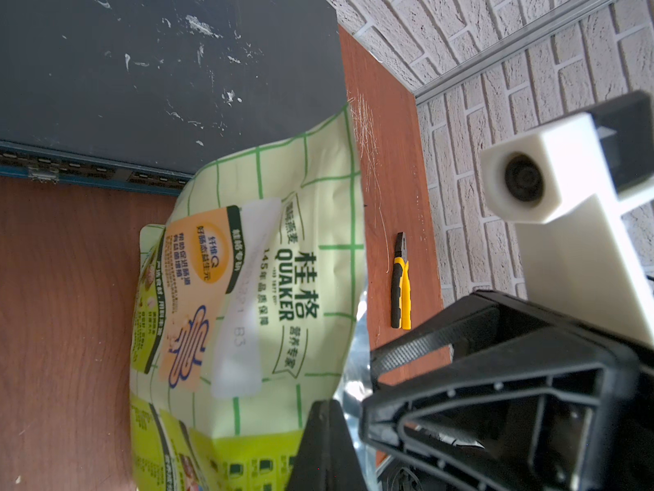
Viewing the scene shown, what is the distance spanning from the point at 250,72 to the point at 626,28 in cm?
69.8

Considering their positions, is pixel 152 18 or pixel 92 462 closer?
pixel 92 462

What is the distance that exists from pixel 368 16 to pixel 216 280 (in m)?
0.603

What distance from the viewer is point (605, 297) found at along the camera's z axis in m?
0.103

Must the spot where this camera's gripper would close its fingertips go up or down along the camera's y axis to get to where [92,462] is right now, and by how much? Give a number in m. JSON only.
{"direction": "down", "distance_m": 0.087}

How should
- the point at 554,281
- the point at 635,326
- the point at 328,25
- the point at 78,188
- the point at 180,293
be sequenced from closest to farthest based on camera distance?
the point at 635,326 < the point at 554,281 < the point at 180,293 < the point at 78,188 < the point at 328,25

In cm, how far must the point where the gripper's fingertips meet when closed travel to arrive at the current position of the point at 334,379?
0.9

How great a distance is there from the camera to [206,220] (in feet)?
0.444

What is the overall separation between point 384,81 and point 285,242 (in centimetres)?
64.0

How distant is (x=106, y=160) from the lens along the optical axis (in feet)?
0.604

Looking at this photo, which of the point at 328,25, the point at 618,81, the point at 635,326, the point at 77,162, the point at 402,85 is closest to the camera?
the point at 635,326

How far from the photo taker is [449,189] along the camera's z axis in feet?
2.342

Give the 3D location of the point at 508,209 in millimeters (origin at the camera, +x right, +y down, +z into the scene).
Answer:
(77, -14, 117)

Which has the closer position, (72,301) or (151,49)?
(72,301)

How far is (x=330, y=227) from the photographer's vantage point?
104mm

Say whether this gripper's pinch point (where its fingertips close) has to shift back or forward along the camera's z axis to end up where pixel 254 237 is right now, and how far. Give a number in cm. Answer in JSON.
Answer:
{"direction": "forward", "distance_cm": 2.7}

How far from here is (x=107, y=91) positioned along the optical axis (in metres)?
0.191

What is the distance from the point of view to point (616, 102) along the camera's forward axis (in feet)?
0.327

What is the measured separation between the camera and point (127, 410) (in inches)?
8.06

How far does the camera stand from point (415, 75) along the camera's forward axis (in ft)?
2.290

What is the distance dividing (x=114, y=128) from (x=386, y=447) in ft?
0.782

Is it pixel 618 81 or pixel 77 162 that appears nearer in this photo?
pixel 77 162

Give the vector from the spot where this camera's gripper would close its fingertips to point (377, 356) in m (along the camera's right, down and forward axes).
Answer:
(0.023, -0.005, 0.032)

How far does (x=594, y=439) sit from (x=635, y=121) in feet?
0.343

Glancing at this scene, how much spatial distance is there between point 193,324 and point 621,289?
0.176 metres

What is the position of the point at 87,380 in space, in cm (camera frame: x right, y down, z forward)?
(-16.9, 8.9, 19.2)

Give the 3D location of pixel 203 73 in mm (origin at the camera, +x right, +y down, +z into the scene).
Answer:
(-107, -140, 244)
